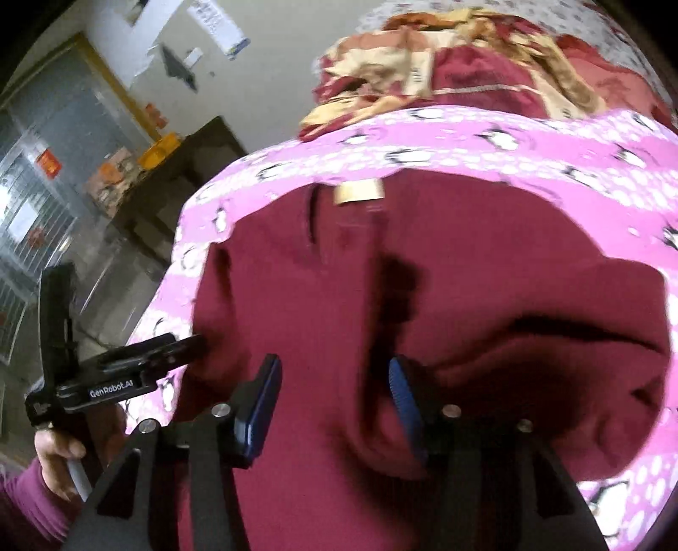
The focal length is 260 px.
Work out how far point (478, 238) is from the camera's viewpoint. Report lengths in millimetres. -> 154 millimeters
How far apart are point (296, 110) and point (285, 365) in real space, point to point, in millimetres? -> 1462 millimeters
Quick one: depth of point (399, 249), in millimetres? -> 188 millimeters
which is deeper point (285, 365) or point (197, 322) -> point (197, 322)
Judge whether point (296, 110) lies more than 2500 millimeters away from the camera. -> no
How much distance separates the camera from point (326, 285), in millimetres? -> 219 millimeters
